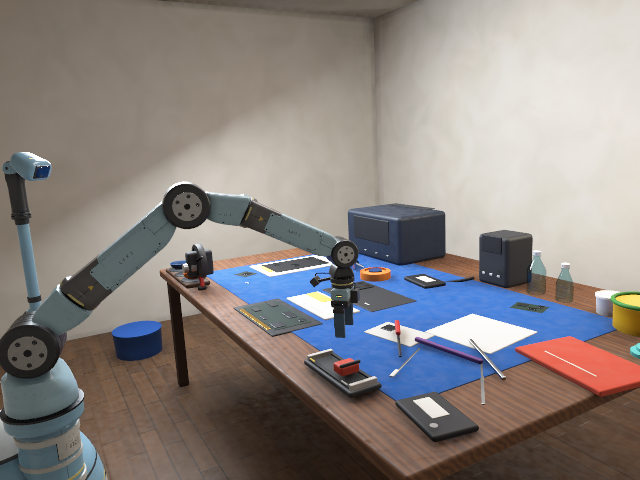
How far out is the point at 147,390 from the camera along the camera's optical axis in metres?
3.202

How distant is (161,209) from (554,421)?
1126mm

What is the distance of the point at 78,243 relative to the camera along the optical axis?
13.348 ft

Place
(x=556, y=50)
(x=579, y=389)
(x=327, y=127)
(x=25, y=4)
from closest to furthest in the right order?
(x=579, y=389), (x=556, y=50), (x=25, y=4), (x=327, y=127)

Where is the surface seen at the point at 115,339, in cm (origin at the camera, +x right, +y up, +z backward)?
(-143.9, -70.0, -367.0)

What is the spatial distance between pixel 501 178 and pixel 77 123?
3.246m

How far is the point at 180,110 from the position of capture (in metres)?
4.307

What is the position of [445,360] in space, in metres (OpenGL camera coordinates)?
(0.400, -0.384, -1.661)

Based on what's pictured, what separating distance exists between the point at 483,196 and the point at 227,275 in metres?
2.278

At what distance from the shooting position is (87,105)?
13.010 ft

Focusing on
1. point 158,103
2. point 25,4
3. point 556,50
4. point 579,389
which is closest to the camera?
point 579,389

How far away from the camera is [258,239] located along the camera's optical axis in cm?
481.0

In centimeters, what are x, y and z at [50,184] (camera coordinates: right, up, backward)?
(-202.4, 41.7, -391.7)

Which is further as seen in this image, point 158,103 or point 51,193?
point 158,103

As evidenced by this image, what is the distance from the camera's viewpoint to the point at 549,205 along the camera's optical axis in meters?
3.637

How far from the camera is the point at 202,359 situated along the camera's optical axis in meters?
3.626

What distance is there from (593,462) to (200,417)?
6.359ft

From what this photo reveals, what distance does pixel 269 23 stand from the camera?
4.576 m

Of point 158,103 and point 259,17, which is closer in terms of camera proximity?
point 158,103

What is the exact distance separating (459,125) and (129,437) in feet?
10.824

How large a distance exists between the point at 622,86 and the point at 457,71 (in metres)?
1.392

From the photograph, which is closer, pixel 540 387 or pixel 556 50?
pixel 540 387

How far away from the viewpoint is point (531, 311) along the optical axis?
2070 mm
